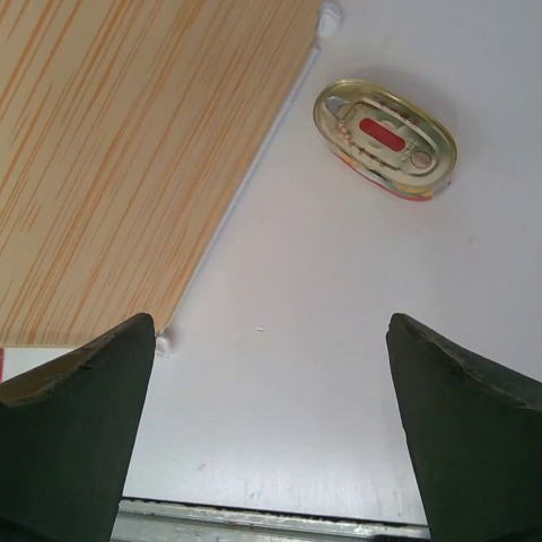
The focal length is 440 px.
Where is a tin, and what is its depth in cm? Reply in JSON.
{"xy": [383, 136], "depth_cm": 40.8}
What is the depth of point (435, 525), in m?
0.107
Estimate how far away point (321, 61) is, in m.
0.481
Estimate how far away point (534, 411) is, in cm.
7.1
